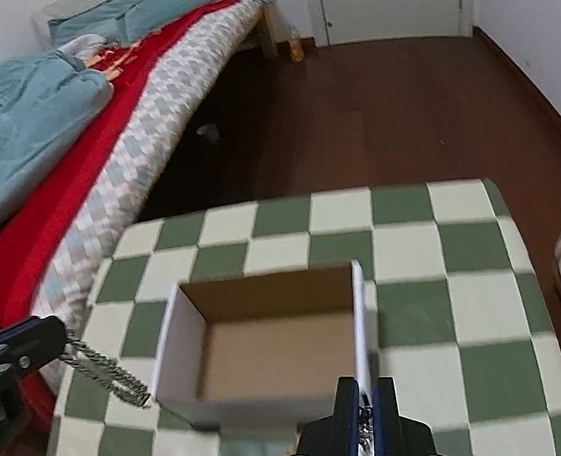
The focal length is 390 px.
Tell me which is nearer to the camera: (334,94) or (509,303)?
(509,303)

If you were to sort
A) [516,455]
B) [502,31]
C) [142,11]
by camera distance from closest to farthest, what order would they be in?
[516,455] → [502,31] → [142,11]

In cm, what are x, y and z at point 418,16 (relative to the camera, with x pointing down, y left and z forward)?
(-126.1, -71.2, 191.9)

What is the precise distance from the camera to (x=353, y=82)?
1.702 meters

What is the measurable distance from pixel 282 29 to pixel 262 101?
2.193 feet

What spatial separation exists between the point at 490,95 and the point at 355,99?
0.580 metres

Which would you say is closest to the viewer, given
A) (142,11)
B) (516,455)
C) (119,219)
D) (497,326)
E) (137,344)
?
(516,455)

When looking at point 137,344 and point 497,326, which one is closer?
point 497,326

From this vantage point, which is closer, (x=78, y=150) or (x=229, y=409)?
(x=229, y=409)

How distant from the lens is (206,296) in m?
0.378

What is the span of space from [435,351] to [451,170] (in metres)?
0.946

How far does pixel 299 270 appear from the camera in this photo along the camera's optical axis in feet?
1.122

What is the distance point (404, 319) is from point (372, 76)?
1.612 m

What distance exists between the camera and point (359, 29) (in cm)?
204.8

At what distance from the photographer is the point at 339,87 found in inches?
66.48

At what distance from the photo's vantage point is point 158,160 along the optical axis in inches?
31.18

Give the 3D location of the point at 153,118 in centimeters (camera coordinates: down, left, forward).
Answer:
(-25.9, 30.4, 85.3)

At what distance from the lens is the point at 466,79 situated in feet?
5.087

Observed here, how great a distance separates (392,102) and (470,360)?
1.379 m

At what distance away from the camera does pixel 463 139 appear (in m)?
1.228

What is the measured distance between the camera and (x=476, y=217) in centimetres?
41.8

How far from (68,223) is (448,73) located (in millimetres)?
1684

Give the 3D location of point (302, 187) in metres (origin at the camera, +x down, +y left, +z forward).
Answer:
(-0.127, -0.066, 1.231)
